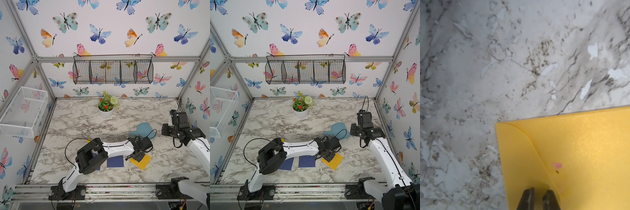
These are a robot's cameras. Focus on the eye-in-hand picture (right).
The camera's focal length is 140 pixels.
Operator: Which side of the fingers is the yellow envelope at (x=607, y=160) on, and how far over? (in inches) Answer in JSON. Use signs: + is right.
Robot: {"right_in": 1.8}
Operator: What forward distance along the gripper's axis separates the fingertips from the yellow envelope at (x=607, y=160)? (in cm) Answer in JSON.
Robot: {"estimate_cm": 0.7}
